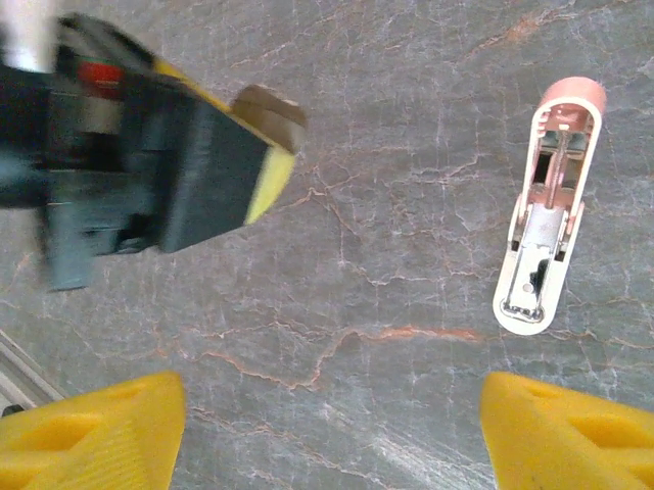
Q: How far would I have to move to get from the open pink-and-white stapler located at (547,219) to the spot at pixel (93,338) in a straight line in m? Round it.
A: 0.38 metres
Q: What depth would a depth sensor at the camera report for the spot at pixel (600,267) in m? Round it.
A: 0.18 metres
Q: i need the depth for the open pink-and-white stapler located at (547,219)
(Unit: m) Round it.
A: 0.18 metres
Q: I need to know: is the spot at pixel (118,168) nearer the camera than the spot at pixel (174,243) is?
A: yes
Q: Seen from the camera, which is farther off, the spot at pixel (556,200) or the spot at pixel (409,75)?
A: the spot at pixel (409,75)
